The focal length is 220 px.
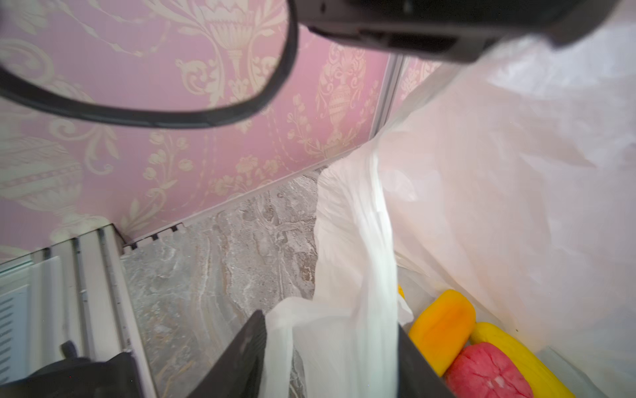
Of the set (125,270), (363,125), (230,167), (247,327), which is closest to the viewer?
(247,327)

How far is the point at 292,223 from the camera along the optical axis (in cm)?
41.1

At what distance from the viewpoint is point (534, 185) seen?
0.150 metres

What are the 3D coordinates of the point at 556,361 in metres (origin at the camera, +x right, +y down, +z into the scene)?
(0.256, 0.170, 0.241)

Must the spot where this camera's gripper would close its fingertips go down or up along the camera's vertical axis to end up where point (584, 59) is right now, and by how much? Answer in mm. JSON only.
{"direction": "up", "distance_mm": 106}

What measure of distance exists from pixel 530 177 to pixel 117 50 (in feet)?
1.452

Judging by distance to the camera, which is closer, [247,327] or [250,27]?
[247,327]

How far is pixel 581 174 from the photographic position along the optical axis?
0.127 meters

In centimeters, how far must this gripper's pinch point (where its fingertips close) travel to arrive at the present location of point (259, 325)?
2.4

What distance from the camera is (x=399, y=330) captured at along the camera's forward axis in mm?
78

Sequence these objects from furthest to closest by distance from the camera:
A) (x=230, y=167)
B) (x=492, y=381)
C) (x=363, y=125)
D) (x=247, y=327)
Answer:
(x=363, y=125)
(x=230, y=167)
(x=492, y=381)
(x=247, y=327)

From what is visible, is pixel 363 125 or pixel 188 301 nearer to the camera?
pixel 188 301

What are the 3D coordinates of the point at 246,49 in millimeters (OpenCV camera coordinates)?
(-124, -228, 377)

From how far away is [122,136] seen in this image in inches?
12.68

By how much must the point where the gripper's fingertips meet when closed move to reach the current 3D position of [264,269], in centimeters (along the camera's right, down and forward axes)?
(-8.2, 5.6, 24.2)

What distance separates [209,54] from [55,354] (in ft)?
1.296

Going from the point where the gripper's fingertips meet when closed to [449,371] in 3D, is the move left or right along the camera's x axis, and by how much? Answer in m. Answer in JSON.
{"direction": "right", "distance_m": 0.136}

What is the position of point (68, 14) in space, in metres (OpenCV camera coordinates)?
(-0.271, -0.181, 0.241)

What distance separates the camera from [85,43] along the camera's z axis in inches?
10.18

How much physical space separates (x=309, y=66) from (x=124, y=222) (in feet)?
1.454

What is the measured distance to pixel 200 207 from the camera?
465 mm

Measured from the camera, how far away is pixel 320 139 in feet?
2.028

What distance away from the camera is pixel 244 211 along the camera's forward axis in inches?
16.57

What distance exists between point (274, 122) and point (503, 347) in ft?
1.622

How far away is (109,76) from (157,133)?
0.085m

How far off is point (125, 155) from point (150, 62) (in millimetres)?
132
